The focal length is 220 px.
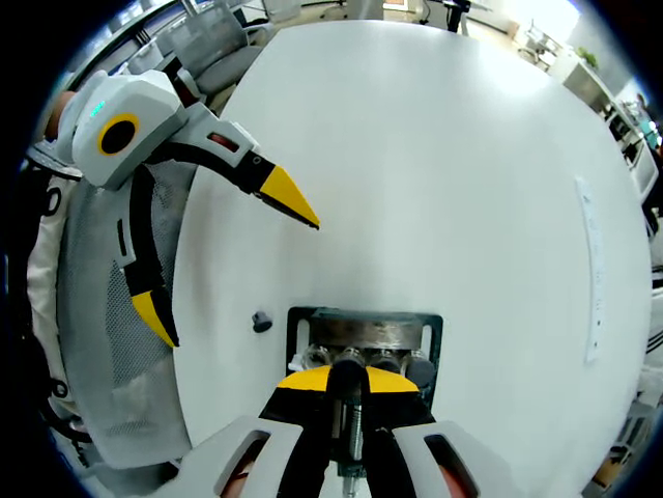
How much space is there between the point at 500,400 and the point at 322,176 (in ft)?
1.031

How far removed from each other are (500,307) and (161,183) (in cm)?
42.5

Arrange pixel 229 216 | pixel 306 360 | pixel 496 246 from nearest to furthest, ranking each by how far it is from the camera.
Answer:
1. pixel 306 360
2. pixel 496 246
3. pixel 229 216

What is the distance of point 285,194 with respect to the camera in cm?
13.3

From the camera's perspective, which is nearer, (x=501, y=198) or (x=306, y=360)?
(x=306, y=360)

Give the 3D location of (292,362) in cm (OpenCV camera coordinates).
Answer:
(-3.7, 7.3, 14.9)

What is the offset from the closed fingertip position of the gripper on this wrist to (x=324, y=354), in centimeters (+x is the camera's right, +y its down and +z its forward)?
(-1.6, -0.1, 1.4)

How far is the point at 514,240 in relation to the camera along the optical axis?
186 millimetres

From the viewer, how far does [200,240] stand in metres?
0.214

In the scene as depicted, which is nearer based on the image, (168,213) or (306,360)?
(306,360)

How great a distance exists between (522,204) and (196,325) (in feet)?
1.318

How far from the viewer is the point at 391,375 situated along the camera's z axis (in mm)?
94

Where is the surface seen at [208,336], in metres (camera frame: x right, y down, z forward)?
(-0.144, 0.078, 0.198)

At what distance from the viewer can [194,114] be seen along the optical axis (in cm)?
10.1

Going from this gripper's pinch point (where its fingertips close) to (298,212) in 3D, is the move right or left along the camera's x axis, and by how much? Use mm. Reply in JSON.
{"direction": "left", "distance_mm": 32}

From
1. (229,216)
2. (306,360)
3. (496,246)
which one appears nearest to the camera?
(306,360)

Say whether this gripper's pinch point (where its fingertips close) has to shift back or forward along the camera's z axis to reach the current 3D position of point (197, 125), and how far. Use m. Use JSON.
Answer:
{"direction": "back", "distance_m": 0.021}

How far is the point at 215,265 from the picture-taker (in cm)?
20.8

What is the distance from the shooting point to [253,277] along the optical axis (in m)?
0.202

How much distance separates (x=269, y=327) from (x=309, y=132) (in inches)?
8.46

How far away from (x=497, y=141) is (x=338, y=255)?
0.851ft

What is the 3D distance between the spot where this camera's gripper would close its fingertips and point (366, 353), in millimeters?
21

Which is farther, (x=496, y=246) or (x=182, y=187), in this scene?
(x=182, y=187)

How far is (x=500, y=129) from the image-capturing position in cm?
20.6

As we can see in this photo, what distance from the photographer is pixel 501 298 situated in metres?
0.180

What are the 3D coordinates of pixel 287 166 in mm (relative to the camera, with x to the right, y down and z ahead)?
(-59, -105, 217)

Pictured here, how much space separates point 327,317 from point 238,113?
30.5cm
